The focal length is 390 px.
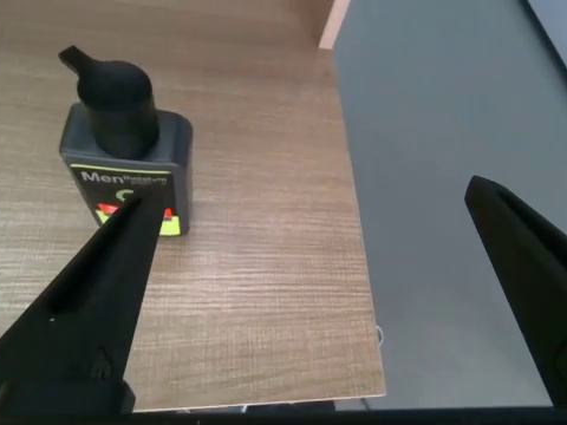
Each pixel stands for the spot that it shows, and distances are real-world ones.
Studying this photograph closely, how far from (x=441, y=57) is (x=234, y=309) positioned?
1.513 meters

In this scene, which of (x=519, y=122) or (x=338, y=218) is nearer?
(x=338, y=218)

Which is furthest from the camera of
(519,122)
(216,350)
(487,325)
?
(519,122)

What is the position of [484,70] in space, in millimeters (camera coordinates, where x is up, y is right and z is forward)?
(551, 775, 1483)

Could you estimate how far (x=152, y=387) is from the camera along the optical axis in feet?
0.783

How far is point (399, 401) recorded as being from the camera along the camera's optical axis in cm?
91.4

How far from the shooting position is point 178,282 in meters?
0.272

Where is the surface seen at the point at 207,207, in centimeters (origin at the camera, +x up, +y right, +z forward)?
(0.4, -6.0, 30.0)

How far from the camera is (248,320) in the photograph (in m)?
0.270

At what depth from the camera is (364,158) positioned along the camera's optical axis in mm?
1207

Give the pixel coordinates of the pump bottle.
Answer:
[125, 149]

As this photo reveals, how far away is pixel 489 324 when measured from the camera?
3.420ft

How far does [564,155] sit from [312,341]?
1491mm

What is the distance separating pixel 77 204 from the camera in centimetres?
27.9

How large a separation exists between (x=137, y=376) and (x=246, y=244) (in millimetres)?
114

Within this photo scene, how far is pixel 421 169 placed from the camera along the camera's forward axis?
4.026 feet

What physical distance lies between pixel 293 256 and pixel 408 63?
1355 millimetres

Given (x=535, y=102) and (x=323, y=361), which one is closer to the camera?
(x=323, y=361)
